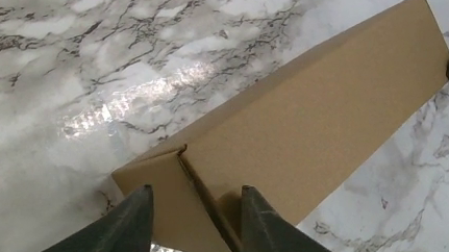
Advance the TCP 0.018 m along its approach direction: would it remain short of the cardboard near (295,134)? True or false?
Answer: true
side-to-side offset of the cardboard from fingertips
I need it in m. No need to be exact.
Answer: right: 0.04 m
